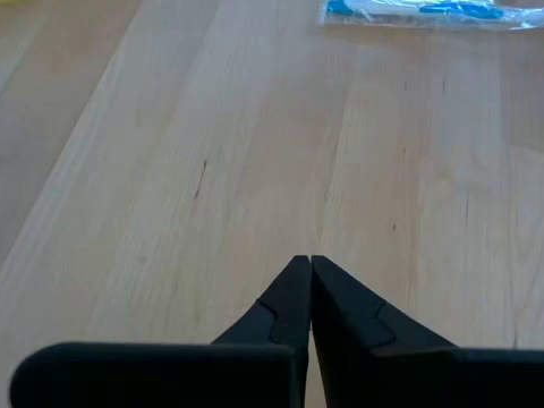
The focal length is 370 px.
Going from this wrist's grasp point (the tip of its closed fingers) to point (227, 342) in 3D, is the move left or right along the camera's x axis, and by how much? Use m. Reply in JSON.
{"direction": "left", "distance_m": 0.018}

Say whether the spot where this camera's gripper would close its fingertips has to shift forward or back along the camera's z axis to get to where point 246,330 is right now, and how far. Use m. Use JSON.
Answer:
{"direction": "back", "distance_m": 0.047}

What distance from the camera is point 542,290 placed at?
17.9 centimetres

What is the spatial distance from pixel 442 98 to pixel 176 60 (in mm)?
162

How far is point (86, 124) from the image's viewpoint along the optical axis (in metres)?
0.197

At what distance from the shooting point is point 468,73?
0.233 metres

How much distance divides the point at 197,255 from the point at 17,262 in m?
0.081

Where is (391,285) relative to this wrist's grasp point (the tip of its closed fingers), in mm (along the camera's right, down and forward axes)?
(47, 19, 66)

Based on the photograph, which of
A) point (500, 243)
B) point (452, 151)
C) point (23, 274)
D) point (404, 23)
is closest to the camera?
point (23, 274)

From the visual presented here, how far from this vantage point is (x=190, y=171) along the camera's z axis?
0.624 feet

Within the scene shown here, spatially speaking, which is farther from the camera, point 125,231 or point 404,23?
point 404,23

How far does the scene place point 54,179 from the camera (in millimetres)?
183

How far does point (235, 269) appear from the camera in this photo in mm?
172

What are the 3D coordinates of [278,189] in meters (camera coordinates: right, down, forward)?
(0.003, -0.007, 0.190)

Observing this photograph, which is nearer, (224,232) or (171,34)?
(224,232)

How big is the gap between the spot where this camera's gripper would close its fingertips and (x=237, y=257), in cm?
7.1

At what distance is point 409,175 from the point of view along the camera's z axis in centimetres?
19.9

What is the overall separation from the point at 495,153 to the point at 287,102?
0.124 m

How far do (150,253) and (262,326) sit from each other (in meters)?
0.122

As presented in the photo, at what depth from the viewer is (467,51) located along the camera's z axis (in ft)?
0.788

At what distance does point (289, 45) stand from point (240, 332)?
0.207 metres

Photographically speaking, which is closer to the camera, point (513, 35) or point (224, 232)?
point (224, 232)

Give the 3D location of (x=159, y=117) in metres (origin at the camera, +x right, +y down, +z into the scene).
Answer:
(-0.062, -0.048, 0.202)

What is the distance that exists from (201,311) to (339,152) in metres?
0.110

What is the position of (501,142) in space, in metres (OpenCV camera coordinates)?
(0.134, -0.036, 0.213)

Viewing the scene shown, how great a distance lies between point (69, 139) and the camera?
192 mm

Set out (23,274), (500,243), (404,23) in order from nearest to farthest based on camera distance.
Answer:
(23,274)
(500,243)
(404,23)
